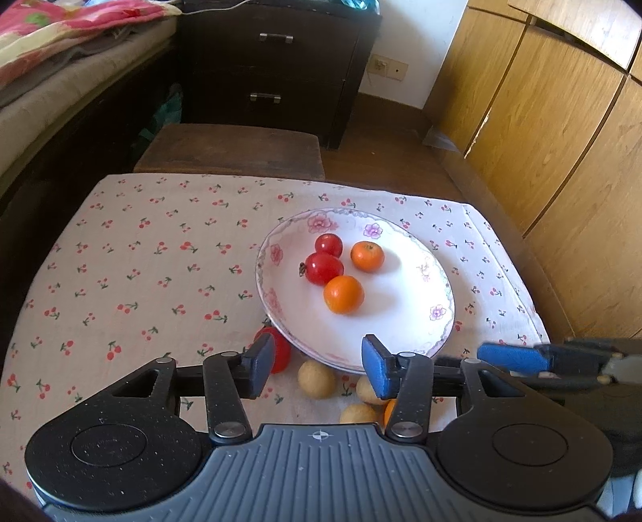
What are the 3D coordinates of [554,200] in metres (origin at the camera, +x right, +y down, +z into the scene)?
(0.625, -0.192, 0.606)

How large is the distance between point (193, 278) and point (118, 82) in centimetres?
45.7

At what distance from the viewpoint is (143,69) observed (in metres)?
0.449

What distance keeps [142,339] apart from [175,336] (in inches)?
1.17

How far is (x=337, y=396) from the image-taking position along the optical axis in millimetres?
222

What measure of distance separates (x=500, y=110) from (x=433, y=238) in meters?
0.772

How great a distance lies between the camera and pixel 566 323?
56.3 cm

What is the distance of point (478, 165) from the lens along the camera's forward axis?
35.67 inches

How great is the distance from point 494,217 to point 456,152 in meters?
0.343

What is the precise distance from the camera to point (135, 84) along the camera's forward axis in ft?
1.426

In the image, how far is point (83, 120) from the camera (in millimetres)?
295

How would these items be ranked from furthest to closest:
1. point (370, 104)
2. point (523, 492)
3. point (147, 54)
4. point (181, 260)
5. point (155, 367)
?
point (370, 104) → point (147, 54) → point (181, 260) → point (155, 367) → point (523, 492)

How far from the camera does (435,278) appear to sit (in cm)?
29.1

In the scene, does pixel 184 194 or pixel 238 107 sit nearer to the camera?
pixel 184 194

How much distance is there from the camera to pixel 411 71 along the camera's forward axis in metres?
1.081

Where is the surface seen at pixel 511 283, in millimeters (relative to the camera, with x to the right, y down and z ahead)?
(259, 15, 349)

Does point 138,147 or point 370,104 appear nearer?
point 138,147
